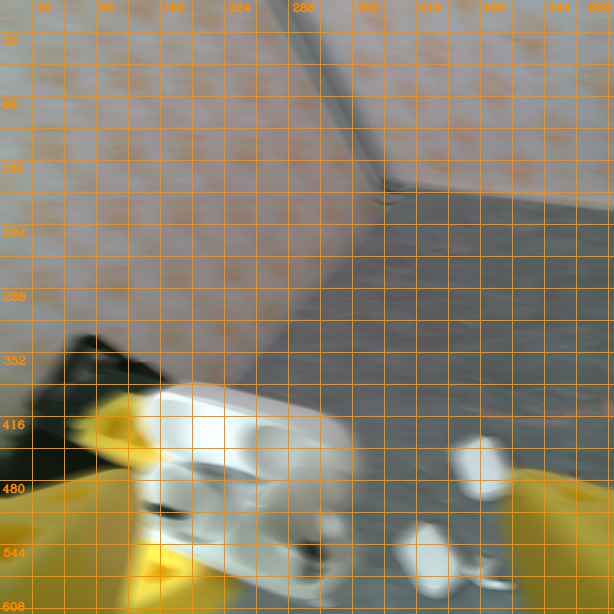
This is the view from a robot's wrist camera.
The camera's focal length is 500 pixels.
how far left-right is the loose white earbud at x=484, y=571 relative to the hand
right 14 cm
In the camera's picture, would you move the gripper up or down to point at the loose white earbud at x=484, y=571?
down
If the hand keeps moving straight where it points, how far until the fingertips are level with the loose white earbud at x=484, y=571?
21 cm
